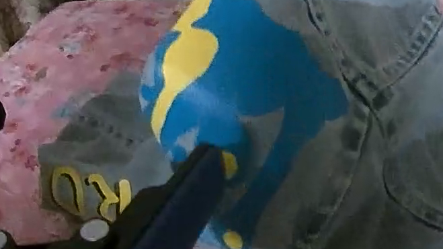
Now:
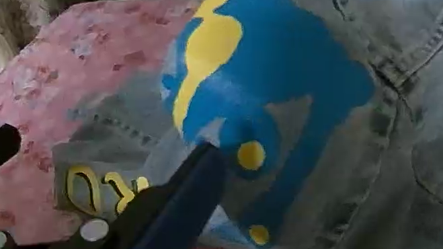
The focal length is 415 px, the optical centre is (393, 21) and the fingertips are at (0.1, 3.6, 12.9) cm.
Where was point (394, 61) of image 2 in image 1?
[367, 76]
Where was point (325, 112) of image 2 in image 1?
[297, 125]
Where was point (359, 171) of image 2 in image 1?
[330, 183]
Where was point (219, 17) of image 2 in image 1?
[196, 30]
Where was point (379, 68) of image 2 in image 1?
[352, 82]
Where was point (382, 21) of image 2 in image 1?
[357, 36]
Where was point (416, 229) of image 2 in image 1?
[385, 241]
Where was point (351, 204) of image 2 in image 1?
[322, 215]
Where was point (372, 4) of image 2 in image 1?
[349, 18]
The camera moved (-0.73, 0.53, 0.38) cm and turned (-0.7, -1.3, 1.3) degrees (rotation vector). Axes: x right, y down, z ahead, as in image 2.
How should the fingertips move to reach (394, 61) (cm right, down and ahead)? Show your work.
In image 1: (367, 76)
Lens distortion: small
Corrected for the turn = (367, 76) rotated by (0.7, 1.3, -1.3) degrees = (378, 71)
Disparity in x = 378 - 394 = -16 px
Pixels from centre = 378 - 393 = -15 px
Depth = (focal length * move right - pixels from centre * move ahead) / disparity = (415 * (-0.73) - (-15) * 0.38) / (-16) = (-302.95 - (-5.7)) / (-16) = -297.25 / (-16) = 18.6 cm
Right of the camera = (x - centre x) * depth / focal length = (394 - 393) * 18.6 / 415 = 0.0 cm
Down from the camera = (y - centre y) * depth / focal length = (61 - 21) * 18.6 / 415 = 1.8 cm
From the fingertips = (right, down, depth) - fingertips = (0.0, 1.8, 18.6) - (0.1, 3.6, 12.9) = (-0.1, -1.8, 5.7) cm
If I closed now, would that point be between the fingertips? no
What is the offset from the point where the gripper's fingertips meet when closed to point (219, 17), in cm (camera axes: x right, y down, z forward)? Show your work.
In image 1: (196, 30)
Lens distortion: too large to triangulate
Estimated depth: about 14.4 cm
Right of the camera: about -6.4 cm
Down from the camera: about -0.2 cm
From the fingertips = (right, down, depth) - fingertips = (-6.4, -0.2, 14.4) - (0.1, 3.6, 12.9) = (-6.5, -3.8, 1.5) cm
If I closed now, would that point be between the fingertips? no
